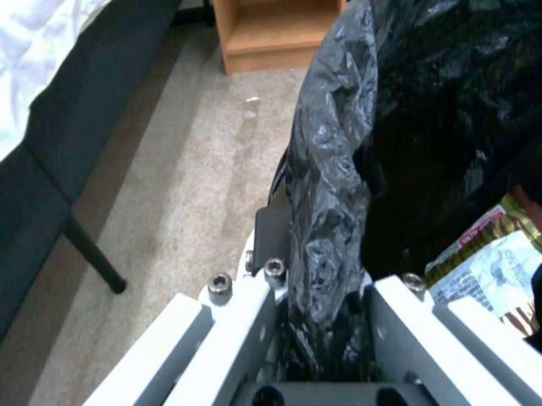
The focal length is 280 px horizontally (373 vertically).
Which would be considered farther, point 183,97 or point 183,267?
point 183,97

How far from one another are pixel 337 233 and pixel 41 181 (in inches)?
17.44

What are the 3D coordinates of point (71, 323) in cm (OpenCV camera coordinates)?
(-39.2, 17.8, 54.2)

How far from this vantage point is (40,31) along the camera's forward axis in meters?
0.320

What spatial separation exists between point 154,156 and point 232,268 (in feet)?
1.271

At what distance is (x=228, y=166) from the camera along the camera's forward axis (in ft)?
2.374

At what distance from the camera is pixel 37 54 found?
1.044 ft

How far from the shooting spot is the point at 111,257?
2.019 feet

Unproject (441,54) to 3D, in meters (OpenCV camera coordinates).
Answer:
(0.104, -0.068, 0.165)

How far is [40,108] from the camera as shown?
371 millimetres

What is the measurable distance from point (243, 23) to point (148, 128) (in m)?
0.451

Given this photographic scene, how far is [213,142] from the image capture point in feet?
2.564

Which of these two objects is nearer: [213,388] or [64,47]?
[213,388]

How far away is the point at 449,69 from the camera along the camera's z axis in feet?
0.560

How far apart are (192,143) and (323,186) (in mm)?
755

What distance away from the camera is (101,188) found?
2.429 ft

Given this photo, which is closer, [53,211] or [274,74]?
[53,211]

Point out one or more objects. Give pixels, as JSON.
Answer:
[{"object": "yellow-brown printed snack wrapper", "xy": [497, 254]}]
